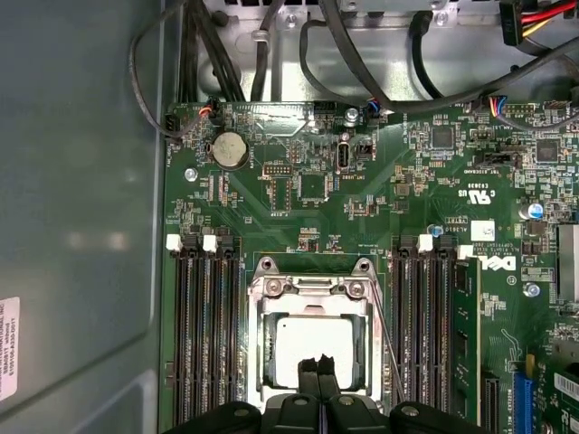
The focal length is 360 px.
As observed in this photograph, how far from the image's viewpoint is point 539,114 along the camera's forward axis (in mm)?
202

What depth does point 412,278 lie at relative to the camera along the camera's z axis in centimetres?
19.8

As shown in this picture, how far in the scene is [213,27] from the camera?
0.727ft

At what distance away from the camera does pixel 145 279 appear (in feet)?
0.649

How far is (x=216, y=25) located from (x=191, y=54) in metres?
0.026

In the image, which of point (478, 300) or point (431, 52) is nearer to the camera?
point (478, 300)

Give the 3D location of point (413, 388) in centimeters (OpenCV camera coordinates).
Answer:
(7.0, 9.3, 19.8)

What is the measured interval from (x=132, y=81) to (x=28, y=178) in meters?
0.082

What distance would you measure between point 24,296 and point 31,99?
64 mm

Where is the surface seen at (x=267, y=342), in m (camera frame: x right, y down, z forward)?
(-0.012, 0.068, 0.203)

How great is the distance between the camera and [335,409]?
10.5cm

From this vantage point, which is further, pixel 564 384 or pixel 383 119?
pixel 383 119

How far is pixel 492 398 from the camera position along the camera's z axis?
189mm

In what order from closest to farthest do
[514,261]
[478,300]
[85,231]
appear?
1. [85,231]
2. [478,300]
3. [514,261]

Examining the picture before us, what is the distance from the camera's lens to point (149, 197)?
20.2cm

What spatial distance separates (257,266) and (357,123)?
10.2 centimetres

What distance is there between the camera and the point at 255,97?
0.225 m

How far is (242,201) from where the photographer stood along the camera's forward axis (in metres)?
0.211

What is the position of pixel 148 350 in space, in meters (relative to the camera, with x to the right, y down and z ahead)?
(-0.078, 0.072, 0.200)

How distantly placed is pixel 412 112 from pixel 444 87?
41 mm

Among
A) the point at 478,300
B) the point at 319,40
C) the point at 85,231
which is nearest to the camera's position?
the point at 85,231

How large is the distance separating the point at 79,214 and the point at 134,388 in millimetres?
105
